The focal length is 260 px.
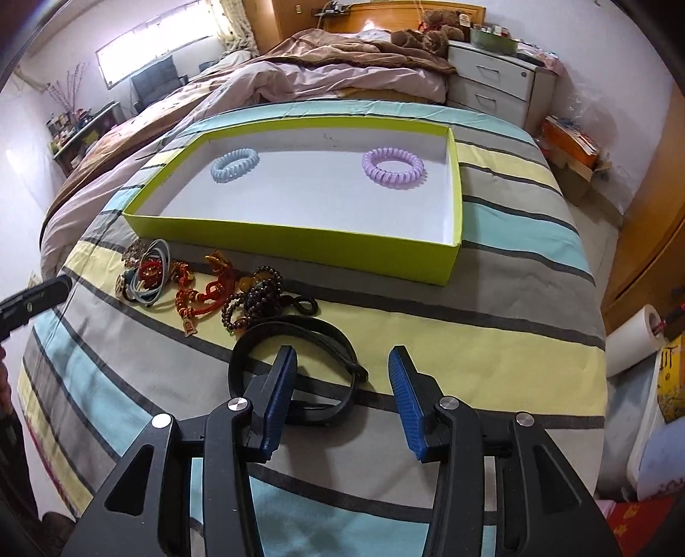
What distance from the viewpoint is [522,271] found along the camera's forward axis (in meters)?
0.139

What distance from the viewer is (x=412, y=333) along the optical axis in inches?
5.14

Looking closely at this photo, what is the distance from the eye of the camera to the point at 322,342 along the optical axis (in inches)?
5.02

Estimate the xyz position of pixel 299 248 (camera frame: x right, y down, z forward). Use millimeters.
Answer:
(-24, -22, 149)

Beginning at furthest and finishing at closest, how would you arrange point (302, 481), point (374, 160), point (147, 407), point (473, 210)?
point (374, 160), point (473, 210), point (147, 407), point (302, 481)

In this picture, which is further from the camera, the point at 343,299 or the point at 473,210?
the point at 473,210

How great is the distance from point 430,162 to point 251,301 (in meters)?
0.190

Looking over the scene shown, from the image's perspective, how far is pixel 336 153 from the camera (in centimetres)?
22.8

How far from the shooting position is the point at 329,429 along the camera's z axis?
109mm

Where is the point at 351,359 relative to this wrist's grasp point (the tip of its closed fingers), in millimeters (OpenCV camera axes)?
(4, -2, -5)

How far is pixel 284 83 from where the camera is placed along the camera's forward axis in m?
0.635

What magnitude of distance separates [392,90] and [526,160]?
83.4cm

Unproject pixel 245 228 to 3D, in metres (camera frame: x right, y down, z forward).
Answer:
(-0.055, -0.034, 0.145)

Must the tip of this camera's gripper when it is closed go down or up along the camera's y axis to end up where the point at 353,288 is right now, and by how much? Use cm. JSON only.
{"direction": "up", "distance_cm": 3.6}

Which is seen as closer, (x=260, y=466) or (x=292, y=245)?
(x=260, y=466)

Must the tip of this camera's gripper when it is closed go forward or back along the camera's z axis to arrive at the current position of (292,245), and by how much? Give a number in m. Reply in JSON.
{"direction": "forward", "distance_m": 0.020}

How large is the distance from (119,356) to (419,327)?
20.7 cm

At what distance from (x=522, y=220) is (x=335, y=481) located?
209 millimetres

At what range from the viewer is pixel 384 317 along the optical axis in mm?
138

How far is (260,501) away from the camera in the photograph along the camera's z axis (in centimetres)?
9.0

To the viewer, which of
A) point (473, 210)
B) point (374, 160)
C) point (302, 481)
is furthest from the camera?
point (374, 160)

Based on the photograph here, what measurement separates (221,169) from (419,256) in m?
0.235

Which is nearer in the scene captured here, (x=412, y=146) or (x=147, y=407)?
(x=147, y=407)

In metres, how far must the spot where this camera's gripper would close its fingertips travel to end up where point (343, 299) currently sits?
0.034

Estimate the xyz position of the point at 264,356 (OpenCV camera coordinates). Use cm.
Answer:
(-4.0, 3.7, 13.2)

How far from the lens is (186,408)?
118 millimetres

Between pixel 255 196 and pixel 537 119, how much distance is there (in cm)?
125.3
